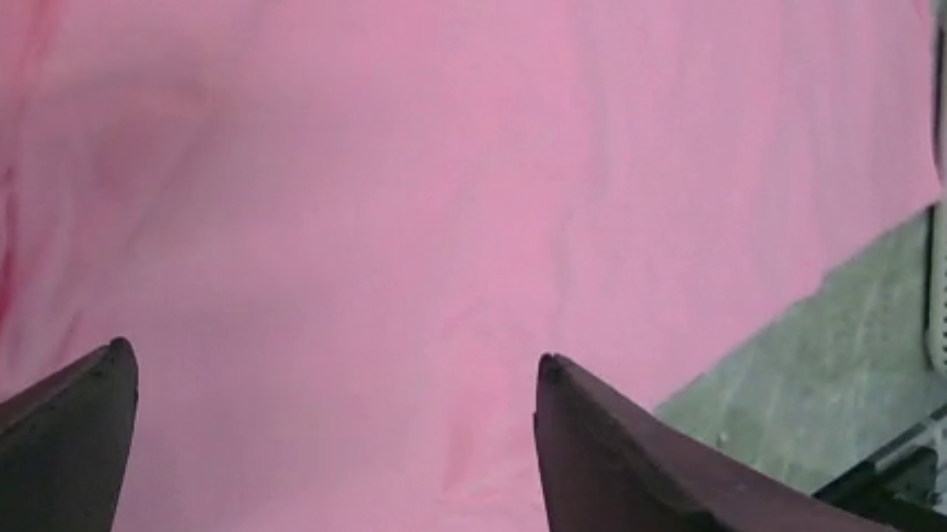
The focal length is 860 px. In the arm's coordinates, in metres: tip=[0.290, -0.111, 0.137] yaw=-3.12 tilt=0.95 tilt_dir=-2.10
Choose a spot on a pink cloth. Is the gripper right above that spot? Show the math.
Pink cloth: pixel (359, 73)
Where the gripper would land: (97, 286)
Gap right in the picture ≈ 0.089 m
Gap up in the picture ≈ 0.067 m
Picture right, in the arm's axes = (cos(yaw), sin(yaw)) = (cos(-3.12), sin(-3.12)) = (-1.000, -0.022)
Picture up, in the arm's axes = (-sin(yaw), cos(yaw)) = (0.022, -1.000)
Move = gap right × picture right + gap up × picture up = 0.089 × (-1.000, -0.022) + 0.067 × (0.022, -1.000) = (-0.088, -0.069) m
Target = tip + move = (0.290, -0.111) + (-0.088, -0.069) = (0.202, -0.180) m
Distance to move = √((-0.088)² + (-0.069)²) = 0.112 m
Lined up (within 0.02 m)? 0.112 ≥ 0.02, so no
